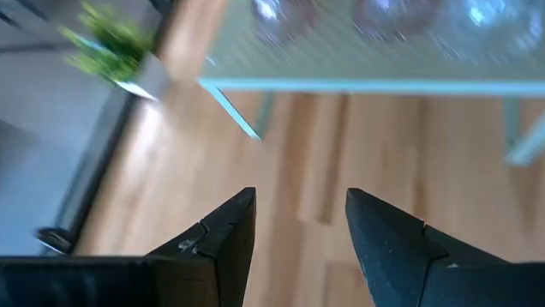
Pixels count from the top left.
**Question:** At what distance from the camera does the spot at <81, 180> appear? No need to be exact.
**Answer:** ~508 mm.

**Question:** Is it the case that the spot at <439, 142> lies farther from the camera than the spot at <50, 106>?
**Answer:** No.

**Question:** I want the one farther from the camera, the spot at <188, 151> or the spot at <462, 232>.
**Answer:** The spot at <188, 151>.

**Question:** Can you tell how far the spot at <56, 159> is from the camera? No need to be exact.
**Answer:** ~1892 mm.

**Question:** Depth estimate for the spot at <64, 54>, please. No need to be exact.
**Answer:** ~2372 mm.

